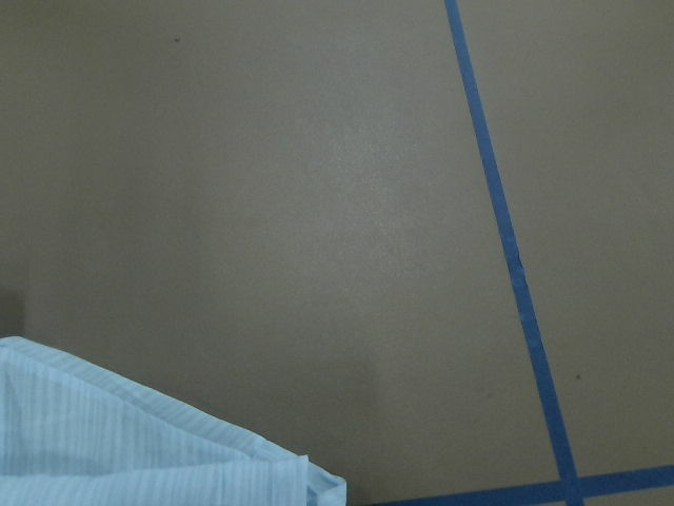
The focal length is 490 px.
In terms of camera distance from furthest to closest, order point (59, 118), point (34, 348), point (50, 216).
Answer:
point (59, 118), point (50, 216), point (34, 348)

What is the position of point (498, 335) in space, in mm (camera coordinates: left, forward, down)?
(-96, 291, 50)

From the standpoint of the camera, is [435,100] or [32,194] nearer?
[32,194]

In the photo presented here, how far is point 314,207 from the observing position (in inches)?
12.38

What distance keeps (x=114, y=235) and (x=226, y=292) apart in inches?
3.10

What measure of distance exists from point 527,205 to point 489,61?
12.5 cm

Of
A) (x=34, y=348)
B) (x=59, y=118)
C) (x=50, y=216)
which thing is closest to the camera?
(x=34, y=348)

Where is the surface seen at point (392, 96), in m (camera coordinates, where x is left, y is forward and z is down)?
(-0.039, 0.355, -0.113)

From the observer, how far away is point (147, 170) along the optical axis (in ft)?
1.03

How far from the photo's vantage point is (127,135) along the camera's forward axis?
0.32 metres

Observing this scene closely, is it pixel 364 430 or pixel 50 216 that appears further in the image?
pixel 50 216

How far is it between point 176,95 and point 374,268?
18.4 centimetres

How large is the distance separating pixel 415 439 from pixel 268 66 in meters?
0.27

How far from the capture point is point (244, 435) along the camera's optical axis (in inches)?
9.95

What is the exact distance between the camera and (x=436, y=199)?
324mm

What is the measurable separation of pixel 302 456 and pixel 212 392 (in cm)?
6.0

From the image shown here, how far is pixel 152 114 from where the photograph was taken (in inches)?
13.08

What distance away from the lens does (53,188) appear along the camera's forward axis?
12.00 inches

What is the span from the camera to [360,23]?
1.249 ft

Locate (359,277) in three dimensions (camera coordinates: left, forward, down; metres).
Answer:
(-0.013, 0.298, 0.016)

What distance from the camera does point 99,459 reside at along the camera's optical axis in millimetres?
240

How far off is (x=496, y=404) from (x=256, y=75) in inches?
10.69

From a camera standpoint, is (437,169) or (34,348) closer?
(34,348)
